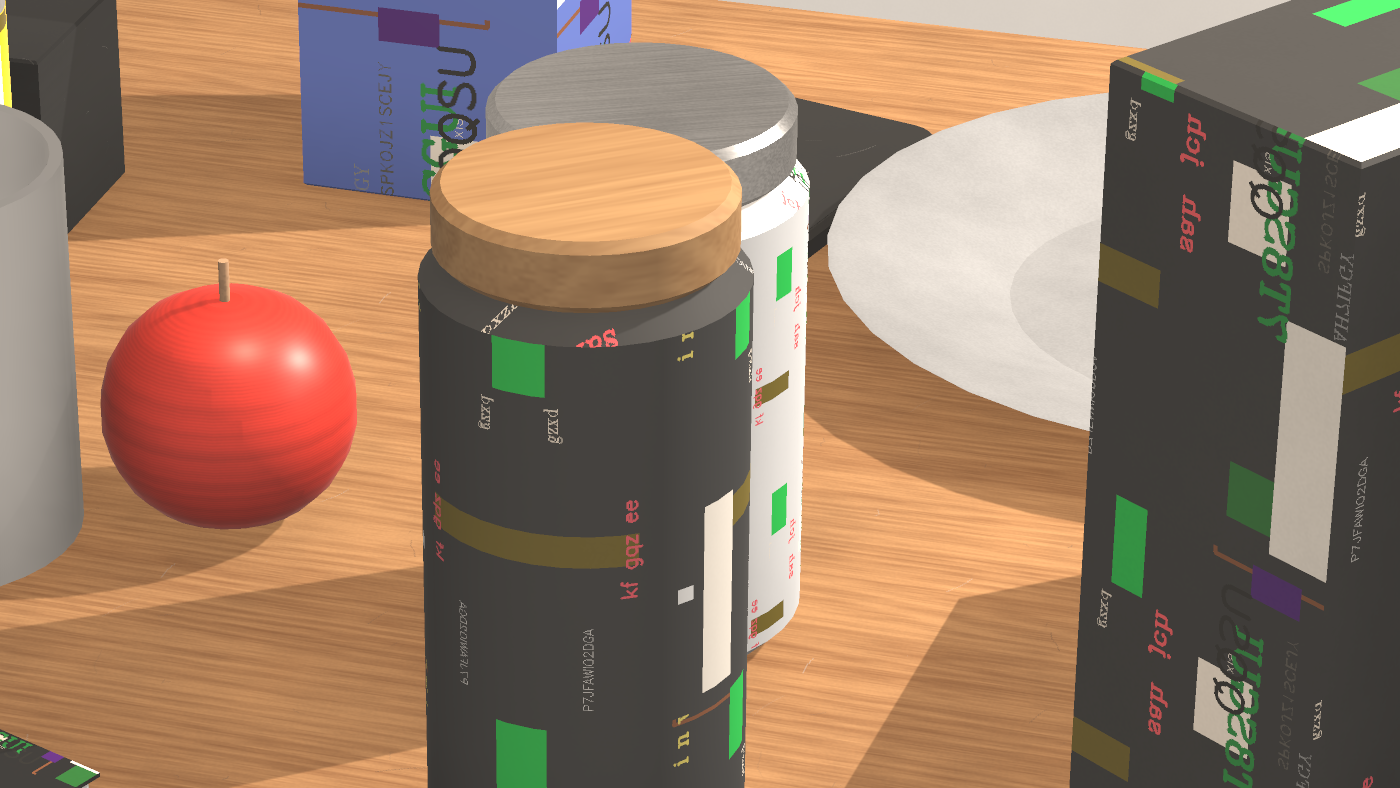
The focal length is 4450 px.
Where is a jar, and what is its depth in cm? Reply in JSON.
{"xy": [585, 462], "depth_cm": 85.6}
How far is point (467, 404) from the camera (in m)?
0.861
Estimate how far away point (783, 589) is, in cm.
100.0
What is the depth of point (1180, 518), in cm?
79.1
